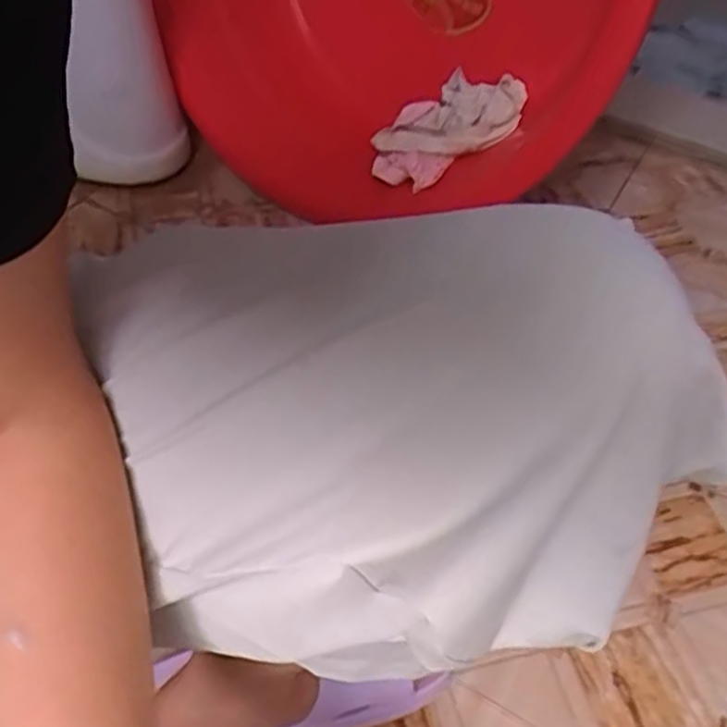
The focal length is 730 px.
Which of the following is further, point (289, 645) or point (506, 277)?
point (289, 645)

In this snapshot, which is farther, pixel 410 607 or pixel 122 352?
pixel 122 352

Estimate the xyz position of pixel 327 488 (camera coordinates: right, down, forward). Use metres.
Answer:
(-0.013, 0.047, 0.274)

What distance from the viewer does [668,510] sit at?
69.8cm

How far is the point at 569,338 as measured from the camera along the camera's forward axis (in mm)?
241

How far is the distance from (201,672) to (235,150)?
0.748 m

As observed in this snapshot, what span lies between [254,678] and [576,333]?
32.1 cm

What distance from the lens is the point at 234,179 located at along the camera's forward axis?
1.007m

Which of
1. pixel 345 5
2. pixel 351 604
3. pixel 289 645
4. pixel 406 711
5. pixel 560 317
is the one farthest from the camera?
pixel 345 5

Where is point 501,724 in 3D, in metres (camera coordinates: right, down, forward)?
(0.107, 0.279, 0.567)

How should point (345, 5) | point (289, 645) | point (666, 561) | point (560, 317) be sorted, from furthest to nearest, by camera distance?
point (345, 5), point (666, 561), point (289, 645), point (560, 317)

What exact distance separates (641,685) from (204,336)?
49.0 cm

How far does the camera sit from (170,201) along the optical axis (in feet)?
3.098

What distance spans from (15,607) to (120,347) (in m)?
0.112

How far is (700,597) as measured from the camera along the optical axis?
643 millimetres

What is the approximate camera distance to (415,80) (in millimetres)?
989

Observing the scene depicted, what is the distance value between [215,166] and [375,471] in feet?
2.732

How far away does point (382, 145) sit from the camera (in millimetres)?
968

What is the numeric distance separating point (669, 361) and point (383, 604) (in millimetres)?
129

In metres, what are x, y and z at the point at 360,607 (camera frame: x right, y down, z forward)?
(-0.001, 0.088, 0.266)

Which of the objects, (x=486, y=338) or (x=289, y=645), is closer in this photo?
(x=486, y=338)

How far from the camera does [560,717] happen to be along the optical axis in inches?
22.53

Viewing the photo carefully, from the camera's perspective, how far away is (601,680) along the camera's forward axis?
1.949ft
